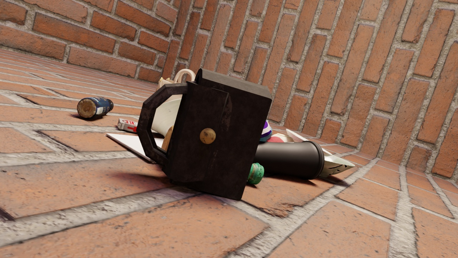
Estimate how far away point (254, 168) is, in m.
0.619
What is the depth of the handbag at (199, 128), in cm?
54.4
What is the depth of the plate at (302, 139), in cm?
99.0
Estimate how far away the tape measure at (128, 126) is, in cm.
85.1
